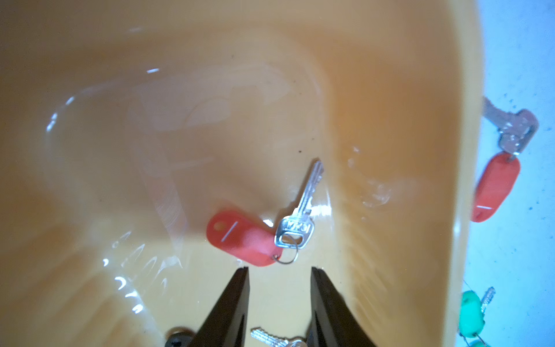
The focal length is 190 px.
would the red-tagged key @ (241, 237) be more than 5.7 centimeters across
nope
